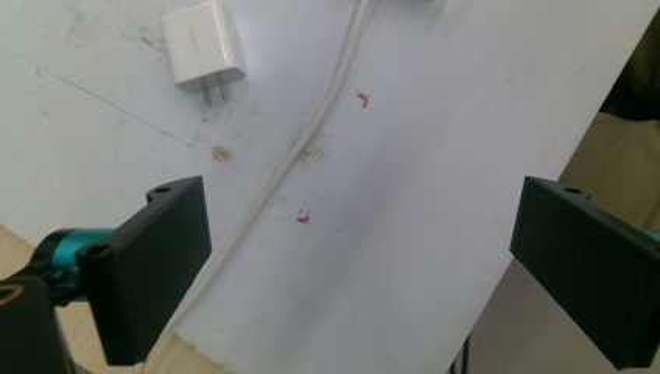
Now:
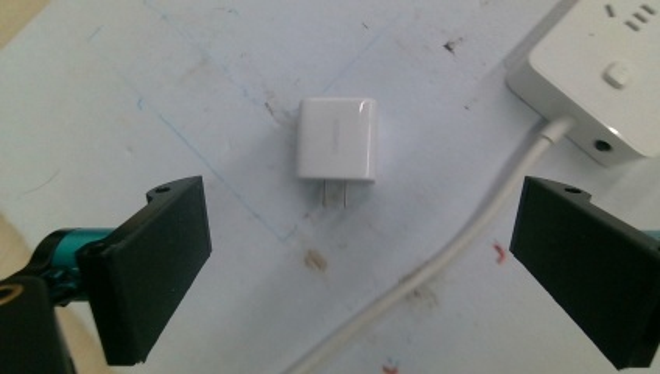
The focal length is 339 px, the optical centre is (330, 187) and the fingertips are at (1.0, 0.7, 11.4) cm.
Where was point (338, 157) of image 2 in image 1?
[200, 57]
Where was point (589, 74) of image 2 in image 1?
out of view
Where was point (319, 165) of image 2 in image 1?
[189, 69]
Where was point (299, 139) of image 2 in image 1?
[169, 54]
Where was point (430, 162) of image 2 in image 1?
[288, 43]
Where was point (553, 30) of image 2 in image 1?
out of view
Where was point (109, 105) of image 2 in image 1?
[12, 81]
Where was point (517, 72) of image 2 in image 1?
out of view
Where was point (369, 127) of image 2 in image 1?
[217, 22]
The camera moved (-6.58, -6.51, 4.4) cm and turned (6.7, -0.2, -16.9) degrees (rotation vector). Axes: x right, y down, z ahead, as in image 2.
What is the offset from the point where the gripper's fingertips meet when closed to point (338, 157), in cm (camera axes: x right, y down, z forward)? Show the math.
Same point in image 1: (200, 57)
Lens distortion: small
With the camera's turn undone = (200, 57) rotated by (-6.7, 0.2, 16.9) degrees = (243, 70)
Shift in x = 243 - 338 = -95 px
Pixels from centre = 243 - 330 = -87 px
Depth = (focal length * move right - pixels from centre * move ahead) / shift = (339 * (-6.58) - (-87) * 4.4) / (-95) = (-2230.62 - (-382.8)) / (-95) = -1847.82 / (-95) = 19.5 cm
Right of the camera = (x - centre x) * depth / focal length = (338 - 330) * 19.5 / 339 = 0.5 cm
Down from the camera = (y - centre y) * depth / focal length = (157 - 187) * 19.5 / 339 = -1.7 cm
From the fingertips = (right, down, depth) - fingertips = (0.5, -1.7, 19.5) - (1.0, 0.7, 11.4) = (-0.5, -2.4, 8.1) cm
Between the fingers? no
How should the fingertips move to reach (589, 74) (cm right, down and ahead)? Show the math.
Same point in image 1: out of view, so can't triangulate
Estimated depth ~ 18.4 cm
Right of the camera ~ 14.2 cm
Down from the camera ~ -6.2 cm
From the fingertips = (right, down, depth) - fingertips = (14.2, -6.2, 18.4) - (1.0, 0.7, 11.4) = (13.2, -6.9, 7.0) cm
Between the fingers? no
